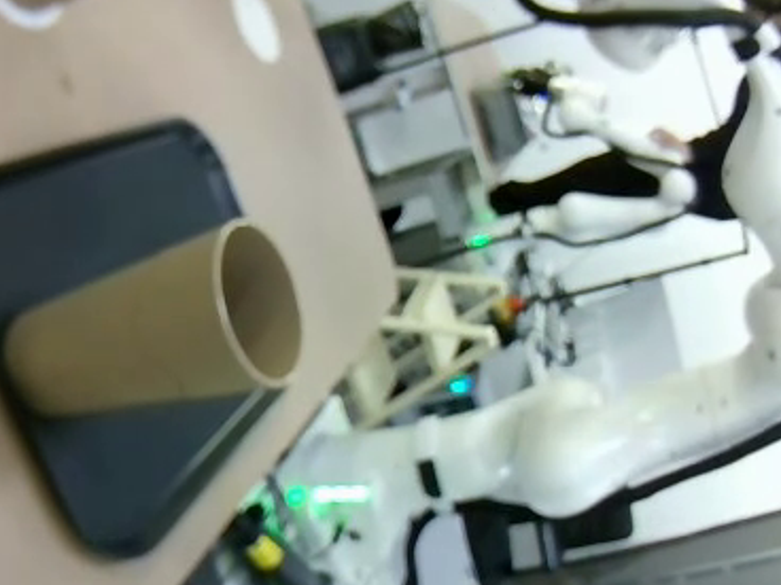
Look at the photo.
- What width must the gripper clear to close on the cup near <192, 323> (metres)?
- 0.072 m.
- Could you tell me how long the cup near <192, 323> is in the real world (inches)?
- 6.6 in.
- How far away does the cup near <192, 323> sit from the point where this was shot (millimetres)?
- 355 mm.
